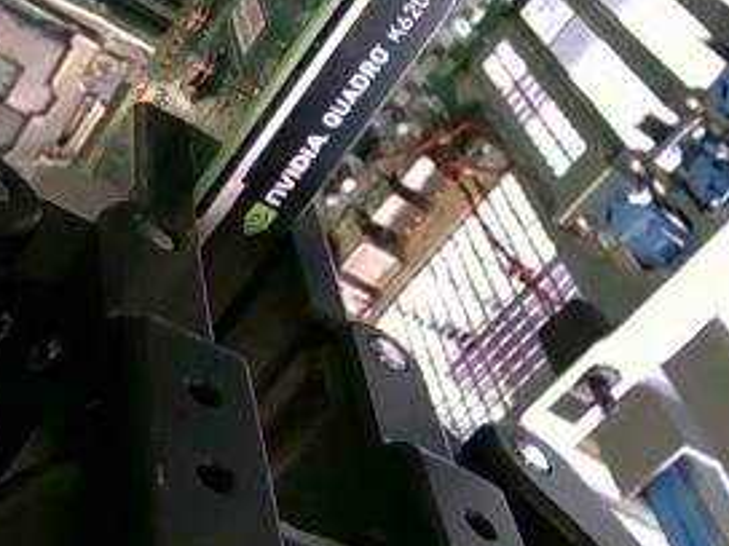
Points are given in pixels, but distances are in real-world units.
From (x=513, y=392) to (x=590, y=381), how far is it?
0.027 m

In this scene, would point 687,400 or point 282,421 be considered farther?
point 687,400

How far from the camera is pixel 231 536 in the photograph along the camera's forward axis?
76 mm

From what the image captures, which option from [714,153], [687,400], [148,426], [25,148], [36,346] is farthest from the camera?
[687,400]

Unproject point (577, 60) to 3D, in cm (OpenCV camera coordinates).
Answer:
(6.2, -6.3, 32.8)

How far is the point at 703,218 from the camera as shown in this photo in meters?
0.273

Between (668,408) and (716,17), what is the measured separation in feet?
0.789

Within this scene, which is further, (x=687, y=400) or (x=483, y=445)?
(x=687, y=400)

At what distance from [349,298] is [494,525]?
0.299m

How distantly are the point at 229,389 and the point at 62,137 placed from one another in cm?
30.1

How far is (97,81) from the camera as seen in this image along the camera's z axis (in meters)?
0.361

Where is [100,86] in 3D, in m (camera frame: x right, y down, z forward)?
(-0.092, -0.066, 0.362)

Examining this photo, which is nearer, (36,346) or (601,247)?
(36,346)

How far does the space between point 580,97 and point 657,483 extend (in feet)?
0.738

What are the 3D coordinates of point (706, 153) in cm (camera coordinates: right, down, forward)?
(8.3, -3.0, 28.1)

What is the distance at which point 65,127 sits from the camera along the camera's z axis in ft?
1.208

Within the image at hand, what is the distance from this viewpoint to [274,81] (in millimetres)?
128

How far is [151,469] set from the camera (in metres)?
0.078

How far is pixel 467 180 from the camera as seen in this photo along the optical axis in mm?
381

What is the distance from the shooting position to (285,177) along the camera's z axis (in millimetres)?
133

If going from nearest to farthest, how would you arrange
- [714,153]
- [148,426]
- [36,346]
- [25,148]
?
[148,426] < [36,346] < [714,153] < [25,148]

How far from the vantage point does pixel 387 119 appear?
386 mm

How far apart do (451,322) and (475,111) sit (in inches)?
3.07
